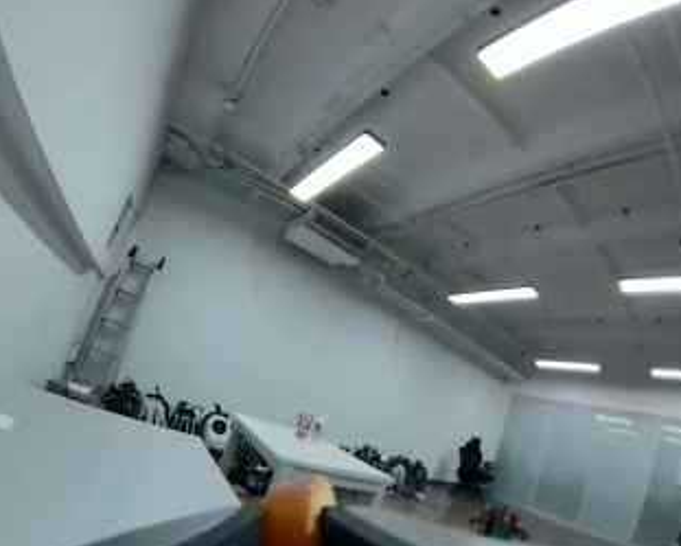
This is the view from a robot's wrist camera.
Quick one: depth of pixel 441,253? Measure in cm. It's roughly 477.6 cm from the lens.
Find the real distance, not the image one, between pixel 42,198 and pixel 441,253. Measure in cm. Close to 454.3 cm.
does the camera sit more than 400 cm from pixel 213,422 No
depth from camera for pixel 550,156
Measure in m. Its depth is about 2.728 m.
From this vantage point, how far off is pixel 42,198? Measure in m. About 1.177 m from the camera.
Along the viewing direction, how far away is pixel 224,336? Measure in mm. Around 3631 mm.
